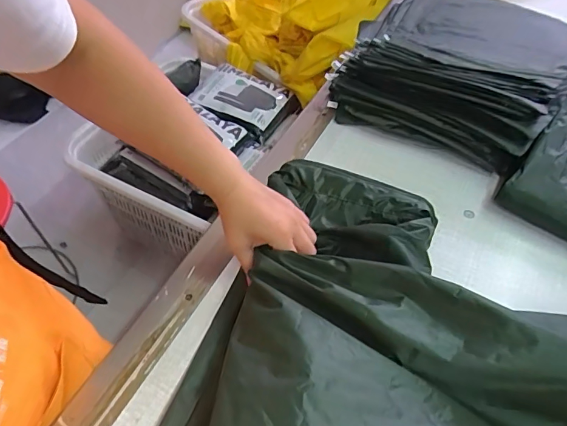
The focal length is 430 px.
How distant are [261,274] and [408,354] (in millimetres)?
149

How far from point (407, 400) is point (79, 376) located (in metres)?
0.319

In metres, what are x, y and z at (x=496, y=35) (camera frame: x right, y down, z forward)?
(0.372, -0.310, 0.754)

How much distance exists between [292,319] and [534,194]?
37.0 cm

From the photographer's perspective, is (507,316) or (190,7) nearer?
(507,316)

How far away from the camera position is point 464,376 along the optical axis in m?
0.351

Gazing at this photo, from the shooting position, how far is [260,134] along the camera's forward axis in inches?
47.14

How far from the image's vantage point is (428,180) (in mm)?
593

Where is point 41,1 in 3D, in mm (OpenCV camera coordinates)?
(-144, -126, 253)

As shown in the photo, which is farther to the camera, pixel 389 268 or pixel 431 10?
pixel 431 10

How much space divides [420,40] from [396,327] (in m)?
0.589

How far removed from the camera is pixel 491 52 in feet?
2.398

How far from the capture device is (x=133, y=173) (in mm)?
1192

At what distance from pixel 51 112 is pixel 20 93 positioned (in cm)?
12.8

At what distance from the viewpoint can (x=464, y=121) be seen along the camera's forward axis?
0.601m

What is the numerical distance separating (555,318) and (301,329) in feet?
0.823

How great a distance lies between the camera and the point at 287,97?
1.259 meters

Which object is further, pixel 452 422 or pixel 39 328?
pixel 39 328

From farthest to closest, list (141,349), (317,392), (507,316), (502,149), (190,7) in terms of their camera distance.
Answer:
(190,7), (502,149), (141,349), (507,316), (317,392)

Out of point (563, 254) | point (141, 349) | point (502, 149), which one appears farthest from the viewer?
point (502, 149)

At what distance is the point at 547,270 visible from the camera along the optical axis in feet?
1.706

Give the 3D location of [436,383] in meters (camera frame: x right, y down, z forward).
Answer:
(0.129, 0.143, 0.360)

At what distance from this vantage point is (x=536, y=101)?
576mm
